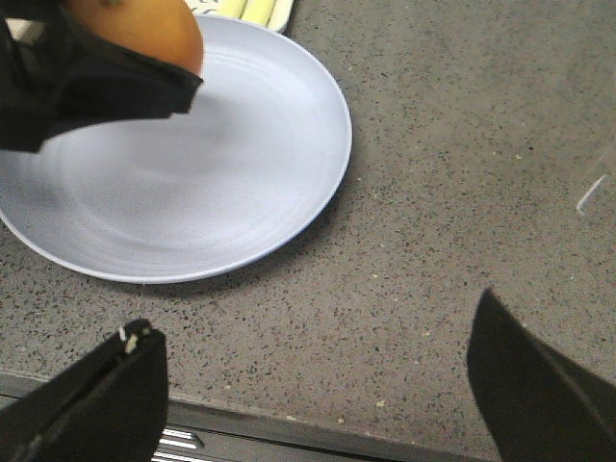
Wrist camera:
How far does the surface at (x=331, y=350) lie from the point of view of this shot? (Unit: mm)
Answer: 261
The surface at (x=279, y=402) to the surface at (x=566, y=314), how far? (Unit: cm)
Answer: 18
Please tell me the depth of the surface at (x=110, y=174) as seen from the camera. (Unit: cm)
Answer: 32
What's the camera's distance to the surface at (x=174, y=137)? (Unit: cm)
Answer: 34
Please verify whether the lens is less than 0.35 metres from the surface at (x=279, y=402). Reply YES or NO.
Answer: YES
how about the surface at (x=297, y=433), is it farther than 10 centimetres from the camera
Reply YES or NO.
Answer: YES
